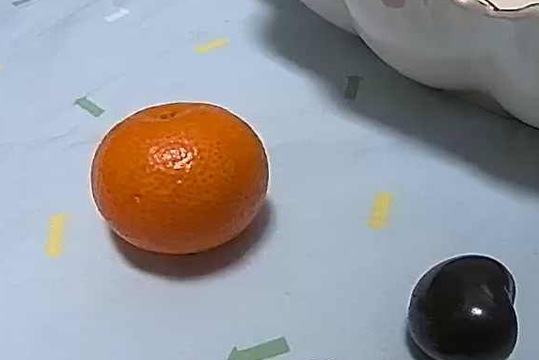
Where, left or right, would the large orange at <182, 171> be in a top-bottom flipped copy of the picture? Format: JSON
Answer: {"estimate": "left"}
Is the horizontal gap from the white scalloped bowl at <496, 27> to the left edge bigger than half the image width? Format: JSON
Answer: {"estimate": "yes"}
